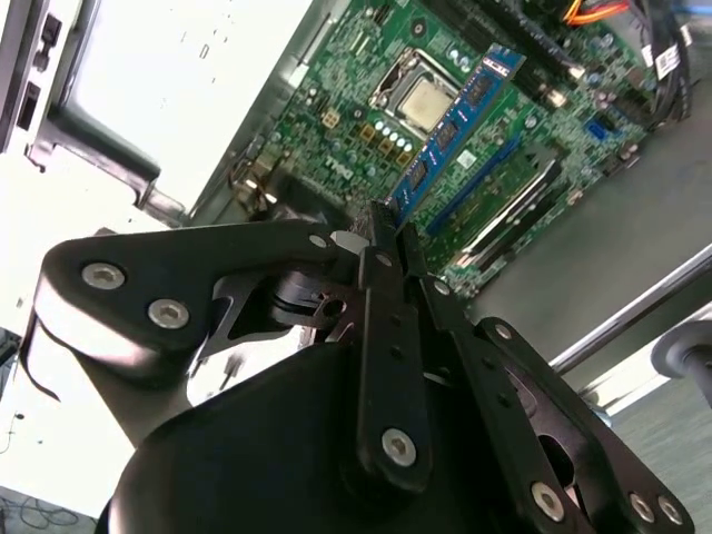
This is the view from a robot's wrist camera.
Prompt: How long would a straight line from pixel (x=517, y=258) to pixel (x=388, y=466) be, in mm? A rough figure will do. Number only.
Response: 380

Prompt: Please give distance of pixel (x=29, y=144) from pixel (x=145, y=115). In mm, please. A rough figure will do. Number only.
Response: 61

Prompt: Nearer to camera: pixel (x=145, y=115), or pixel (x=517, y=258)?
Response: pixel (x=145, y=115)

